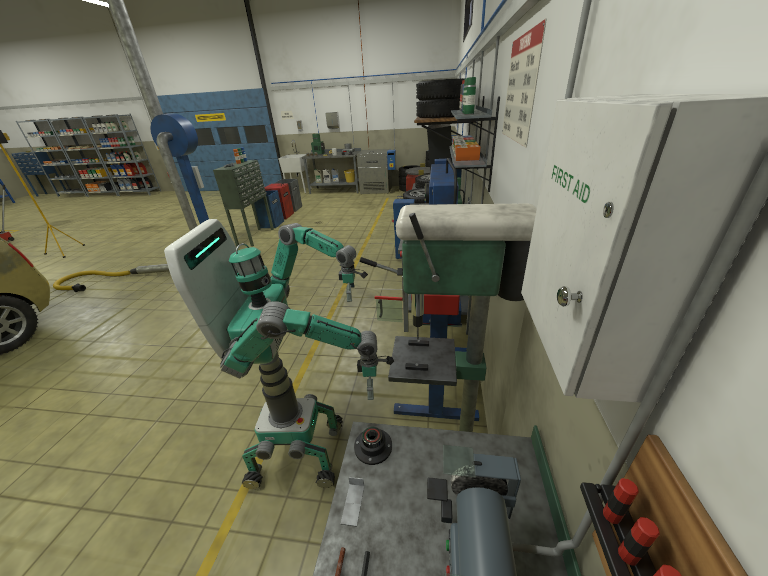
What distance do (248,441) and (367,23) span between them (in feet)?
26.31

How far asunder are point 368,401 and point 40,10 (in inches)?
466.16

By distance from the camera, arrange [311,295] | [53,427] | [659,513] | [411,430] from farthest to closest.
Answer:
[311,295] → [53,427] → [411,430] → [659,513]

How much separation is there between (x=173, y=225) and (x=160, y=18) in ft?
16.01

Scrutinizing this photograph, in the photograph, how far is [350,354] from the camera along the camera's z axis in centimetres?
293.4

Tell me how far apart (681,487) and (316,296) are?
3589 mm

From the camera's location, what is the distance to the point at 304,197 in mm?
7908

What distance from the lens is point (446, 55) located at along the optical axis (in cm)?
686.2

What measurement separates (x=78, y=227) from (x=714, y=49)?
9.38 metres

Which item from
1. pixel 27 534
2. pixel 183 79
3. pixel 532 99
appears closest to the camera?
pixel 532 99

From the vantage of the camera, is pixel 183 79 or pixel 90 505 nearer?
pixel 90 505

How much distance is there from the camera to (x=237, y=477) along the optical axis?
6.615 feet

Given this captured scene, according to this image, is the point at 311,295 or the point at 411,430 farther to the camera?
the point at 311,295

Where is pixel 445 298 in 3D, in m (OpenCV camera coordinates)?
(0.322, 0.055, 1.698)

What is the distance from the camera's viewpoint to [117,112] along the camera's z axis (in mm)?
8458

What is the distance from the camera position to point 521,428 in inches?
54.63

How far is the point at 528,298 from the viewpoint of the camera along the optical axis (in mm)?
816

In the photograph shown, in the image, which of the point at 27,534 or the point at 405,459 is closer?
the point at 405,459

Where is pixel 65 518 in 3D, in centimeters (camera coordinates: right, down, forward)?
(-183.0, 132.4, 186.5)

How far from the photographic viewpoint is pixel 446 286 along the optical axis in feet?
3.88

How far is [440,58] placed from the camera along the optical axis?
22.646ft

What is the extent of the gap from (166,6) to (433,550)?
10525 millimetres

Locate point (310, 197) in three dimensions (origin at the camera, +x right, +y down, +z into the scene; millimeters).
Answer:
(-1783, -2195, 7876)
